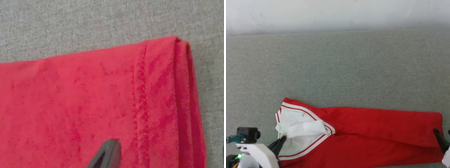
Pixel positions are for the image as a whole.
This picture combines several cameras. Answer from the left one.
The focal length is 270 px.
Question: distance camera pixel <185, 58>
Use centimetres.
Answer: Roughly 12 cm

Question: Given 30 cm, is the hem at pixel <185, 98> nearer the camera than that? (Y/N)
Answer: Y

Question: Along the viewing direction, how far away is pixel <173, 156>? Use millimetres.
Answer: Roughly 105 mm

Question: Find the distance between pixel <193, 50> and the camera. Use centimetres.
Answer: Roughly 13 cm

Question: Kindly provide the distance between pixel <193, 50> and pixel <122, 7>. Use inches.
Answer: Roughly 2 in

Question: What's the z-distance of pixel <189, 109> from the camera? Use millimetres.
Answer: Roughly 112 mm

